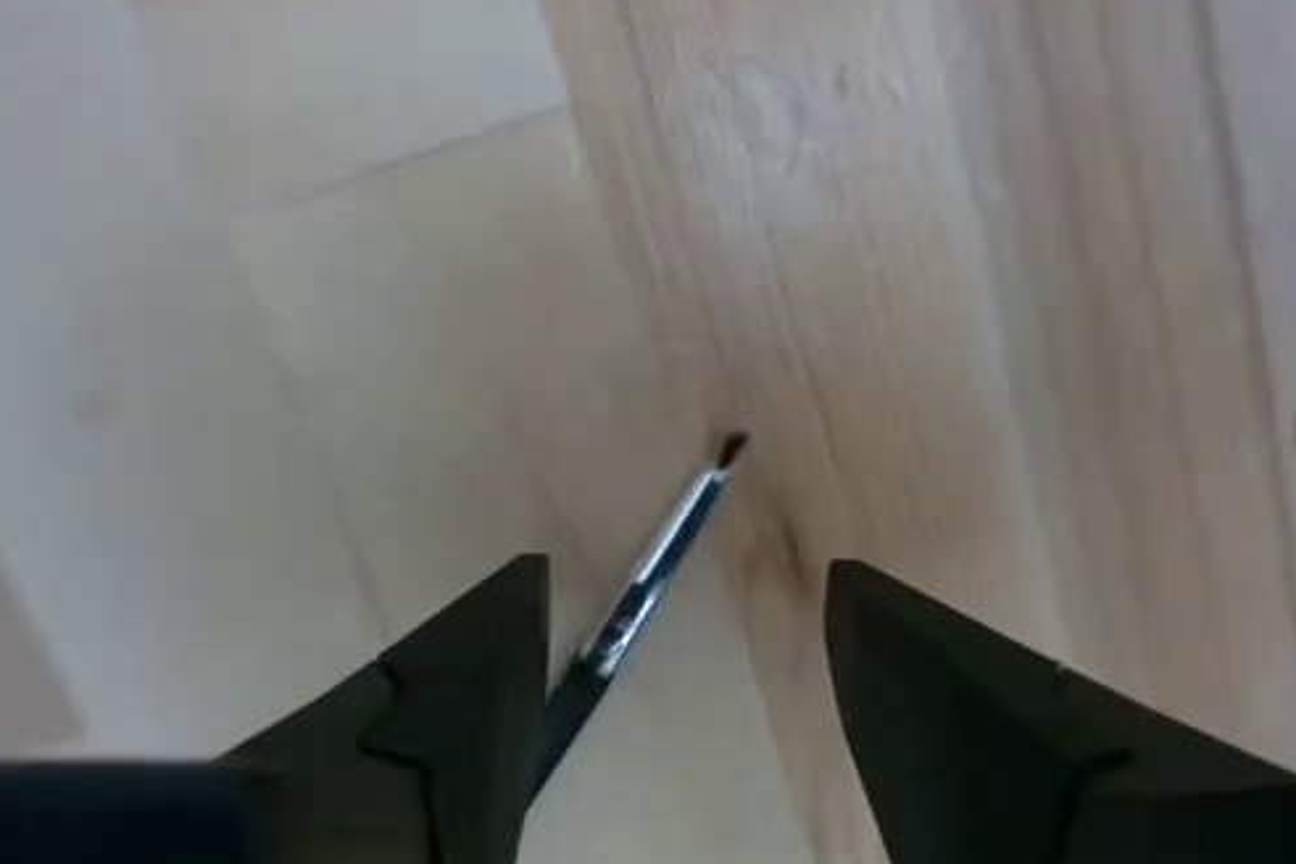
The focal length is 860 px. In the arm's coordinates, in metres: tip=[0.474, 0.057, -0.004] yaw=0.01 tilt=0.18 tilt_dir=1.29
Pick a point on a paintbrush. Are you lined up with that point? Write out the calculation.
Paintbrush: at (649, 580)
Where the gripper would land: (687, 578)
Offset right in the image ≈ -0.005 m
Offset up in the image ≈ -0.001 m
Image right, in the arm's axes = (cos(yaw), sin(yaw)) = (cos(0.01), sin(0.01)) = (1.000, 0.010)
Image up, in the arm's axes = (-sin(yaw), cos(yaw)) = (-0.010, 1.000)
Move = offset right · image right + offset up · image up = -0.005 · (1.000, 0.010) + (-0.001) · (-0.010, 1.000) = (-0.005, -0.001) m
New position = tip + move = (0.474, 0.057) + (-0.005, -0.001) = (0.469, 0.056) m
Length of the move = √((-0.005)² + (-0.001)²) = 0.005 m
Lined up (within 0.02 m)? 0.005 < 0.02, so yes
